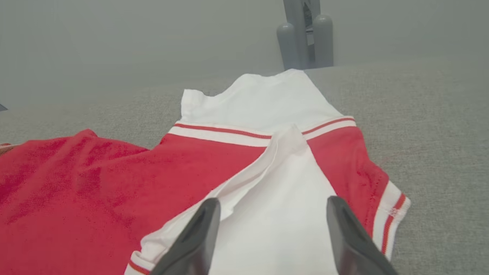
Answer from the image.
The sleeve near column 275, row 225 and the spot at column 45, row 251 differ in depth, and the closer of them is the sleeve near column 275, row 225.
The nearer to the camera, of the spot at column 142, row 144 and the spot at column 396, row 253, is the spot at column 396, row 253.
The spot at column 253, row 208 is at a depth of 17.2 cm.
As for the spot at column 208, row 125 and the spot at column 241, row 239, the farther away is the spot at column 208, row 125.
